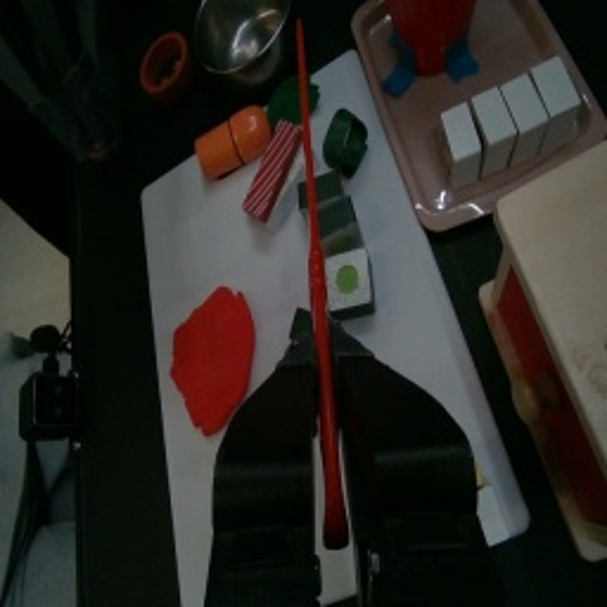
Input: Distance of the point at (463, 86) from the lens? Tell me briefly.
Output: The camera is 0.326 m from the point at (463, 86).
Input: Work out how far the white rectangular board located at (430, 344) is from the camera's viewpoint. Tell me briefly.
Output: It's 0.285 m away.
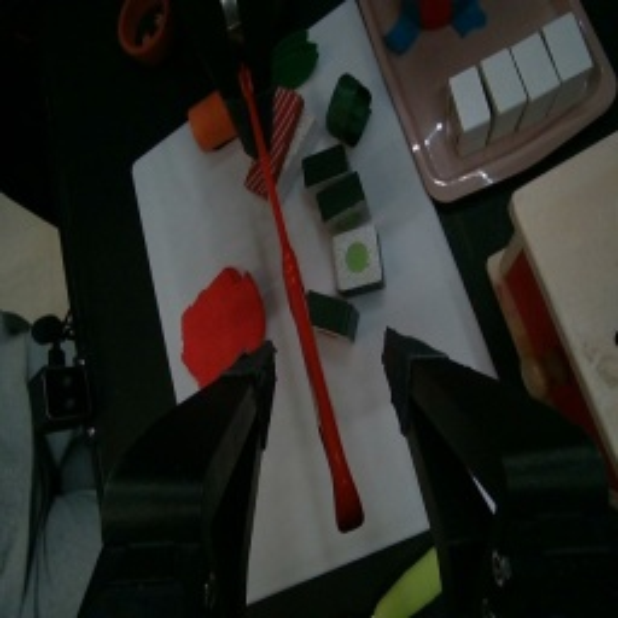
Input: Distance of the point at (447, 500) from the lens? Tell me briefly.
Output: The camera is 0.106 m from the point at (447, 500).
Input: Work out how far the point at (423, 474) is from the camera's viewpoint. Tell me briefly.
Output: It's 0.114 m away.
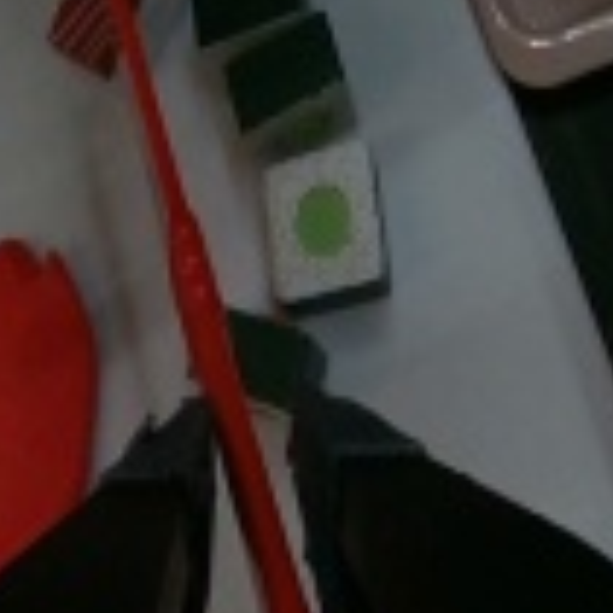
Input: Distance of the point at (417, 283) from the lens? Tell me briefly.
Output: The camera is 0.313 m from the point at (417, 283).
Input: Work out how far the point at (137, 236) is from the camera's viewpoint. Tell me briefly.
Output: It's 0.329 m away.
